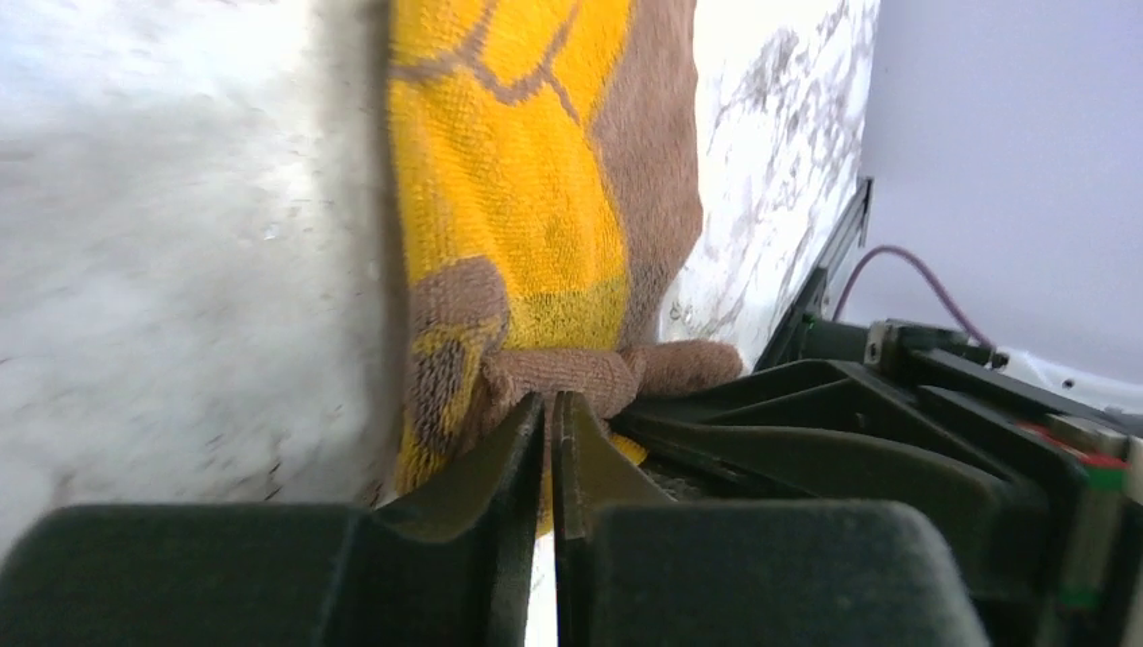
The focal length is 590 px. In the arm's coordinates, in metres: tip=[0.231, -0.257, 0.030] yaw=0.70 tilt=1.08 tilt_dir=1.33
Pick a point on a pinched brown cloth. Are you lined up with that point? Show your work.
Pinched brown cloth: pixel (545, 154)
Where the gripper would land if it went straight down: (548, 403)
Gap right in the image ≈ 0.013 m
Gap up in the image ≈ 0.060 m
Image right, in the arm's axes = (cos(yaw), sin(yaw)) = (cos(0.70), sin(0.70)) = (0.765, 0.644)
Image up, in the arm's axes = (-sin(yaw), cos(yaw)) = (-0.644, 0.765)
Move = gap right × image right + gap up × image up = 0.013 × (0.765, 0.644) + 0.060 × (-0.644, 0.765) = (-0.029, 0.054) m
New position = tip + move = (0.231, -0.257) + (-0.029, 0.054) = (0.202, -0.203) m
Distance to move = √((-0.029)² + 0.054²) = 0.061 m
Lined up (within 0.02 m)? 0.061 ≥ 0.02, so no
